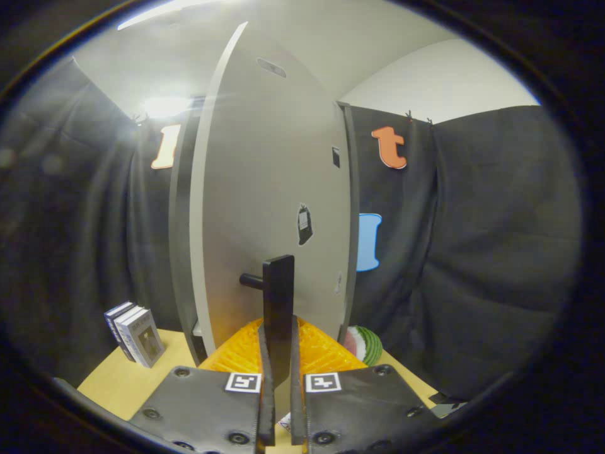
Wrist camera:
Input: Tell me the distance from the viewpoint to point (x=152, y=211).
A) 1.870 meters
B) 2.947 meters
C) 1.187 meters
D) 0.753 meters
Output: D
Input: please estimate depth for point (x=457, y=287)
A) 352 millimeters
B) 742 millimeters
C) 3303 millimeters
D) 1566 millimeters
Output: B
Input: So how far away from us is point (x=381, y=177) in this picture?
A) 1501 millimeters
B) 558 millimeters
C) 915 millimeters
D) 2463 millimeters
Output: C
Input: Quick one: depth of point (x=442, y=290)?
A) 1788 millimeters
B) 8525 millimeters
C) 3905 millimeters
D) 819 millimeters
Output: D
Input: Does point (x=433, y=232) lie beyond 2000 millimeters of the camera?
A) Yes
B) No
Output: B
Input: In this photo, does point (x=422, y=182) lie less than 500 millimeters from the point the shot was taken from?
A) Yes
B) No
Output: B
